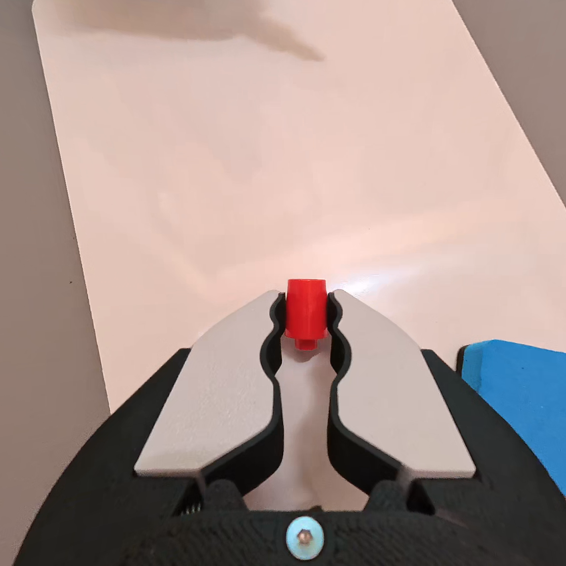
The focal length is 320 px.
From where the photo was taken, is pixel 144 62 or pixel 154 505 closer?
pixel 154 505

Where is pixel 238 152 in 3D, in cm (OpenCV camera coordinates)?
(-2.2, -6.6, 17.6)

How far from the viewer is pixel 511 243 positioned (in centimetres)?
15.1

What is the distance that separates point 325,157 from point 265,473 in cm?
15.0

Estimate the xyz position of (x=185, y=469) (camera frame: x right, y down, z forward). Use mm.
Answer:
(-19, 37, 62)

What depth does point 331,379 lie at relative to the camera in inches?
5.39

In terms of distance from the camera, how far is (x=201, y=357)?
0.301 feet

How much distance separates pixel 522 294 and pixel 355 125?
0.388 ft

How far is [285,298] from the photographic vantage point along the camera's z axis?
0.127 meters

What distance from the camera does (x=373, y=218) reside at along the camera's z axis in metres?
0.160

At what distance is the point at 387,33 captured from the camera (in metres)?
0.195

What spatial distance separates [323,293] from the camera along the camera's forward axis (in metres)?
0.127

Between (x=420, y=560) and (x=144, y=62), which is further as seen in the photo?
(x=144, y=62)

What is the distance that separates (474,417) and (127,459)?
76 mm

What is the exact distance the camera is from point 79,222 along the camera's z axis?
0.169 m

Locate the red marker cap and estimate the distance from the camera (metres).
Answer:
[305,314], 0.123 metres

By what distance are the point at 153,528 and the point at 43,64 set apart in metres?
0.243
